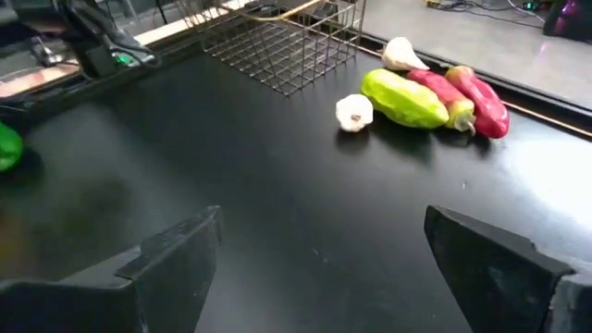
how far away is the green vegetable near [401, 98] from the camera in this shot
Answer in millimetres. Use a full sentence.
The camera sees the green vegetable near [401, 98] at a depth of 351 mm.
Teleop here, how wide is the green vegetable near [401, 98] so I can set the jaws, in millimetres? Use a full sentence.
The estimated width of the green vegetable near [401, 98] is 51 mm.
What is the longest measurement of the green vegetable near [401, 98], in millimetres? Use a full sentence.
The physical length of the green vegetable near [401, 98] comes to roughly 114 mm.
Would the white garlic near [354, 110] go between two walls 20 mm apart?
nope
